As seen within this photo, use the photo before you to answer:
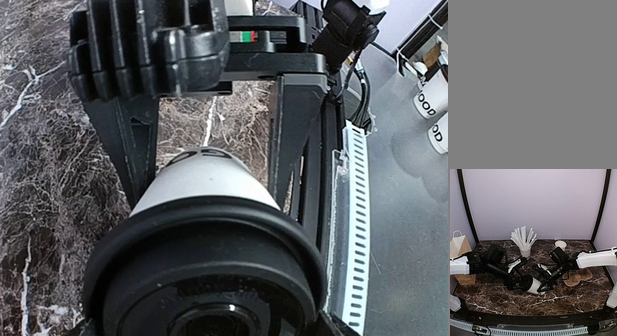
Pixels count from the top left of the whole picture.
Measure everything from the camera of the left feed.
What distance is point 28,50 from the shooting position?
0.991 ft

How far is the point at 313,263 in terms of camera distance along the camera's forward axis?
0.295 feet

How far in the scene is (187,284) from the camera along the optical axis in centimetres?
7.4

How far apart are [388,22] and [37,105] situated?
2.401 ft

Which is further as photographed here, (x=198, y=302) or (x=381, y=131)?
(x=381, y=131)

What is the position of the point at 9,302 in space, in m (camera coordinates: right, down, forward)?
(-0.182, 0.115, 0.188)

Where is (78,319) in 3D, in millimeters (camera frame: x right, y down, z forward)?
(-121, 128, 206)

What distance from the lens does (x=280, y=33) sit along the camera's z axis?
0.124 m

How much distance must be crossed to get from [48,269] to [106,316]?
0.189m

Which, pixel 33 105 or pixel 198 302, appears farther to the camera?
pixel 33 105

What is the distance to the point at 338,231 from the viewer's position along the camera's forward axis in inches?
13.17

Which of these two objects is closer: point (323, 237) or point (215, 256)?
point (215, 256)

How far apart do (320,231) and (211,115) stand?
0.187m

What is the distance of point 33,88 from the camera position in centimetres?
28.3

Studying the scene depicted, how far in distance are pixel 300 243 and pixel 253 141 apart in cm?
27.1

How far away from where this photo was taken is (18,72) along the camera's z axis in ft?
0.935

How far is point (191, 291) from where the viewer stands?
75mm
